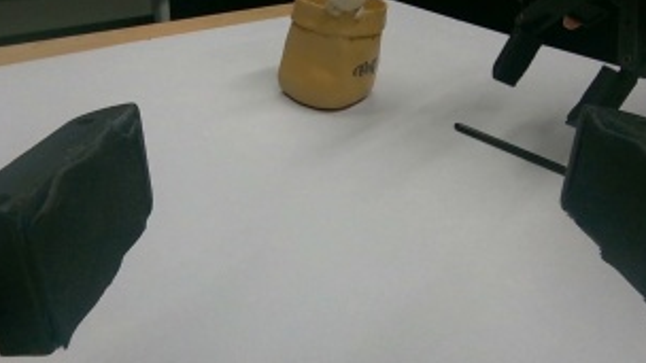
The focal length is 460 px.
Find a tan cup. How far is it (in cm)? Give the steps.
Pixel: (332, 43)
Edge pixels: (286, 41), (376, 57)
Size in pixels = sqrt((376 - 286)^2 + (57 - 41)^2) = 91 px
Physical size ≈ 7.1 cm
Depth = focal length * physical size / size in pixels = 460 * 7.1 / 91 = 35.9 cm
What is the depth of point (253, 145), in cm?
30.7
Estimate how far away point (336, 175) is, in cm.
28.7
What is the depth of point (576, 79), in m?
0.51
